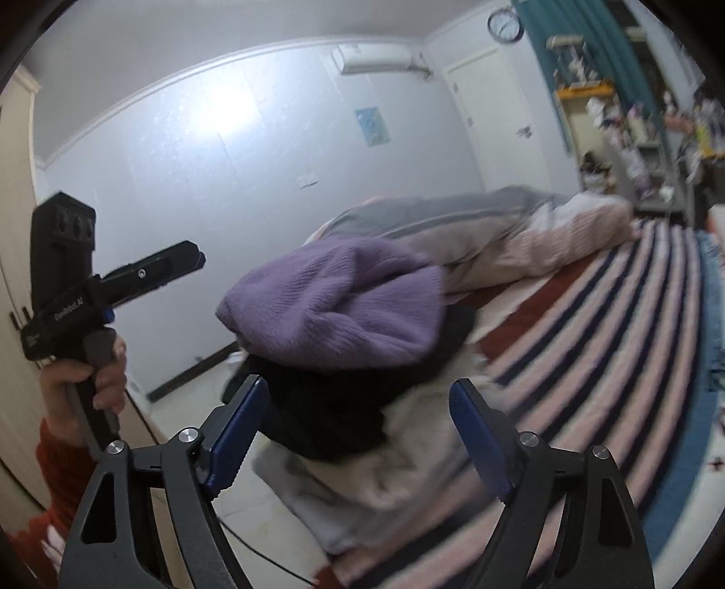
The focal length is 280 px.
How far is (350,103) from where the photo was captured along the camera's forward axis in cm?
218.2

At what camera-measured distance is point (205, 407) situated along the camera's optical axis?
1691 millimetres

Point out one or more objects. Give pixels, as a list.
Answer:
- black garment (345,408)

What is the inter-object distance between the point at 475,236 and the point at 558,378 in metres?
0.35

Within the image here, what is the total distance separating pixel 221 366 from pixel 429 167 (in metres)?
2.87

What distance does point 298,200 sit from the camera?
2.21 metres

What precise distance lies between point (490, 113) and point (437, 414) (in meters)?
3.49

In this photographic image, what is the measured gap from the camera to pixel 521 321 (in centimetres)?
53.2

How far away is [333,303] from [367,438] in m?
0.12

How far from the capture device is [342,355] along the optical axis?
196 millimetres

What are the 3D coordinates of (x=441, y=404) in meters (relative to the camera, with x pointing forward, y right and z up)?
(0.285, 0.094, -0.107)

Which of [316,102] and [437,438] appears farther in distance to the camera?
[316,102]

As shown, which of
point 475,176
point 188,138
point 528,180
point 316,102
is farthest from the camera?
point 475,176

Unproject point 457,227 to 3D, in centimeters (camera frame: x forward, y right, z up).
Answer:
(55.1, 21.6, 17.1)

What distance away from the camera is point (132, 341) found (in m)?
1.80

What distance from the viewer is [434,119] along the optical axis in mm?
2610

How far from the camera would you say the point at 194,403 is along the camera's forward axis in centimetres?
178.3

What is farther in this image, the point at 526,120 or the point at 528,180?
the point at 528,180
